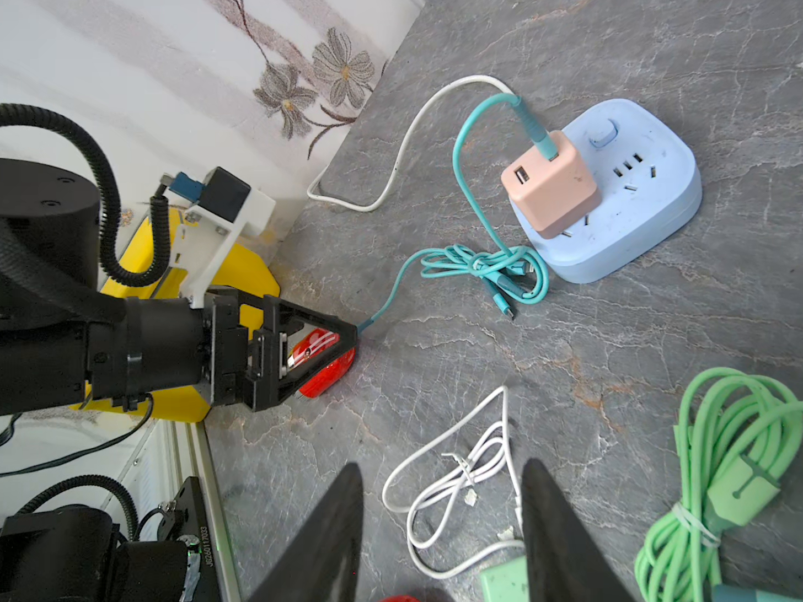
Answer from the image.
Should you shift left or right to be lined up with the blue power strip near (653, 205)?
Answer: right
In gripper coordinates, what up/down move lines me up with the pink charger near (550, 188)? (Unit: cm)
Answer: up: 3.7 centimeters
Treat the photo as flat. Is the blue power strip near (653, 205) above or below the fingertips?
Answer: above
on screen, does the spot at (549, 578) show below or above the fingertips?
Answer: below
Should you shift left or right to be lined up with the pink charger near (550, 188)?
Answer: right
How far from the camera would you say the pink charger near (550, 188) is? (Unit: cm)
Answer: 19.8 centimeters
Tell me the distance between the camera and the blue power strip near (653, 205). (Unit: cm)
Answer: 20.1 centimeters
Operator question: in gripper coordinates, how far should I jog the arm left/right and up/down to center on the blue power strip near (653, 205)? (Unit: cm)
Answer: right: 11.6 centimeters, then up: 2.9 centimeters
